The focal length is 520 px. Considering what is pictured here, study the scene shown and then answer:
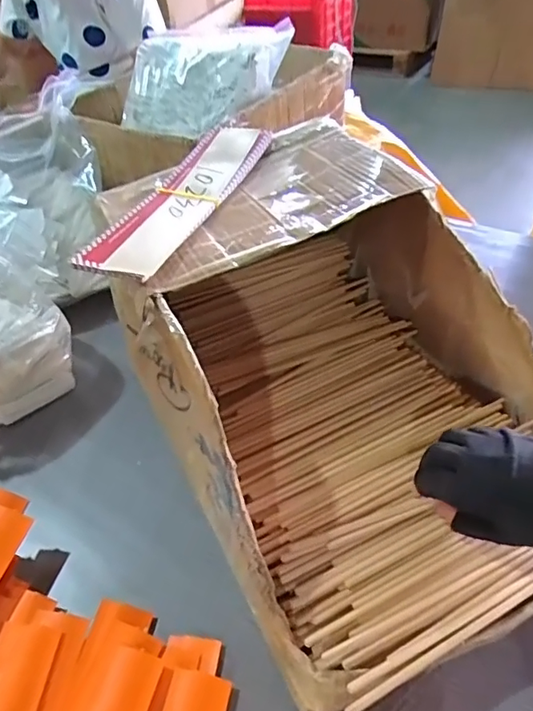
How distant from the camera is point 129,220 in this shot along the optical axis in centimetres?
48.9

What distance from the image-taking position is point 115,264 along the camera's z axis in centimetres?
42.1

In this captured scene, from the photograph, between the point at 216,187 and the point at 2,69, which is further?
the point at 2,69

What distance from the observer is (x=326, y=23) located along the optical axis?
2.12 m

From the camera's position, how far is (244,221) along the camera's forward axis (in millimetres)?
481

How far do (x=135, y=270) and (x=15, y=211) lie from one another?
0.38 m

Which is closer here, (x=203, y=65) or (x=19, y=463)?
(x=19, y=463)

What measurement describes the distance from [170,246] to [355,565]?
0.30m

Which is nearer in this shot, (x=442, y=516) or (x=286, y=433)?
(x=442, y=516)

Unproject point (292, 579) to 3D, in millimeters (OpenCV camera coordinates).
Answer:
(20, 171, 391)

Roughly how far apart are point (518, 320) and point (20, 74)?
1.81 meters

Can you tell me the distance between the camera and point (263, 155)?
57.2cm

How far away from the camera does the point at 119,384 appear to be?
24.98 inches

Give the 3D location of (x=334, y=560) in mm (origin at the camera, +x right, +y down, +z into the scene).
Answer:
(52, 158, 397)

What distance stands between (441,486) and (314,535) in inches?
4.12

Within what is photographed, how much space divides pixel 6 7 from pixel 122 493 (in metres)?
1.49

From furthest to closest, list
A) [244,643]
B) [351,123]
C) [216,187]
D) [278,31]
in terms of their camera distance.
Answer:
[351,123]
[278,31]
[216,187]
[244,643]

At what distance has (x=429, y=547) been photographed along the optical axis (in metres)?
0.41

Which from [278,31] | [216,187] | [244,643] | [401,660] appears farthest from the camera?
[278,31]

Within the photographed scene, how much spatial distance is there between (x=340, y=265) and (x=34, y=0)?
1.18 metres

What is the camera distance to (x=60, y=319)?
0.61 m

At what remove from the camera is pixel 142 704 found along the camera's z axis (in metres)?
0.37

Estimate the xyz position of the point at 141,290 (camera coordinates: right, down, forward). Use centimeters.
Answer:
(-10.2, -5.3, 42.0)
